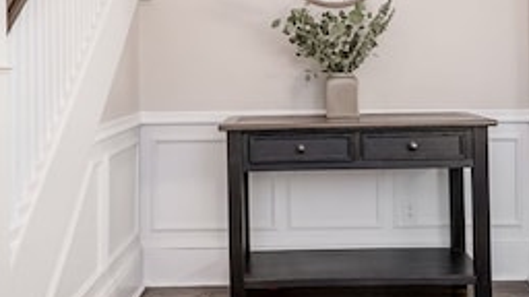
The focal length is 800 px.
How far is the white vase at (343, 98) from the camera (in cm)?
353.1
